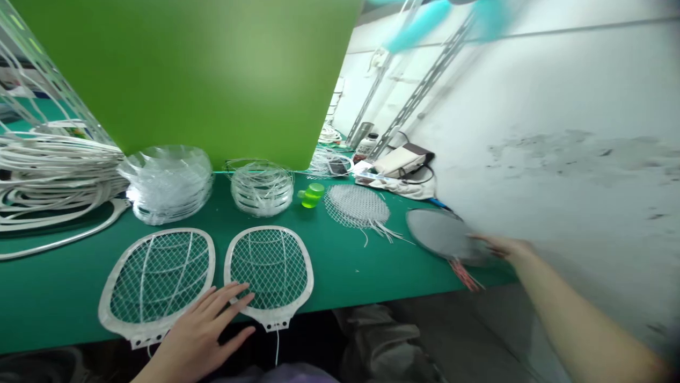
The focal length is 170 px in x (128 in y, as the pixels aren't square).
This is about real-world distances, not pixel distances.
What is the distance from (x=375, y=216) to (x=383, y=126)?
0.70m

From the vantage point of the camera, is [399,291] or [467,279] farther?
[467,279]

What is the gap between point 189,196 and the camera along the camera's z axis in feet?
1.08

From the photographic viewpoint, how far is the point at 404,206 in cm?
68.0

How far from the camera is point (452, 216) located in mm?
712

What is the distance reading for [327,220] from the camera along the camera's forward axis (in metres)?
0.50

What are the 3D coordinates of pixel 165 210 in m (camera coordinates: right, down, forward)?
(-0.415, 0.063, 0.301)

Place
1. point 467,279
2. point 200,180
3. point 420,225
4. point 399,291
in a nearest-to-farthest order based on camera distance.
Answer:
point 200,180, point 399,291, point 467,279, point 420,225

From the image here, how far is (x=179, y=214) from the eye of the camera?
1.071 feet

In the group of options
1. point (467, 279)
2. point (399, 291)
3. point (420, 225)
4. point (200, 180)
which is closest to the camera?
point (200, 180)

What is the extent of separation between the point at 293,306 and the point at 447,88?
0.94m

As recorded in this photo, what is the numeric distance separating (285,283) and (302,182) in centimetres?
43.2

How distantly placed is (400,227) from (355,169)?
0.36 m

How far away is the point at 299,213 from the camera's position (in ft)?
1.62

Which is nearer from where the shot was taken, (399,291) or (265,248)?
(265,248)

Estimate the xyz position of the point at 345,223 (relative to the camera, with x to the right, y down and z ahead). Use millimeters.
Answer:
(10, 121, 509)

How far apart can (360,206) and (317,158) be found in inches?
13.03

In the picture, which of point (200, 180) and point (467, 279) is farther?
point (467, 279)

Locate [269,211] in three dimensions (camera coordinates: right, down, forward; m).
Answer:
(-0.181, 0.070, 0.410)

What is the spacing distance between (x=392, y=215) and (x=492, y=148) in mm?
374

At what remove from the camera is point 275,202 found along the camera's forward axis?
0.43m

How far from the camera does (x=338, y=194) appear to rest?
1.993 ft

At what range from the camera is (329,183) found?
2.195ft
